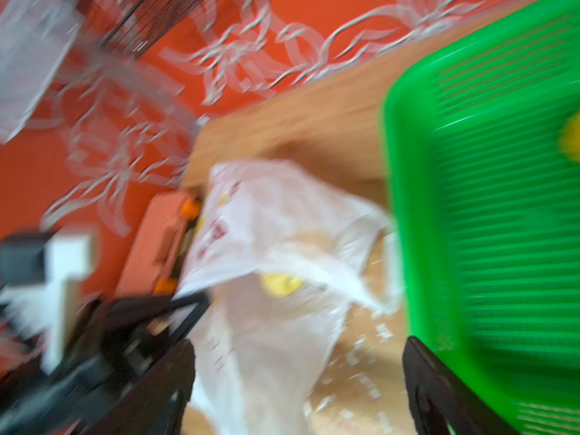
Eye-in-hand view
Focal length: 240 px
How much more forward travel do the fingers need to be level with the green basket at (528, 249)? Answer in metres.
Roughly 0.154 metres.
find the forward offset of the plastic bag at (279, 222) from the fingertips along the gripper's axis
Answer in metres.
It's 0.180 metres.
left shift needed to align gripper with the plastic bag at (279, 222)? True or false?
true
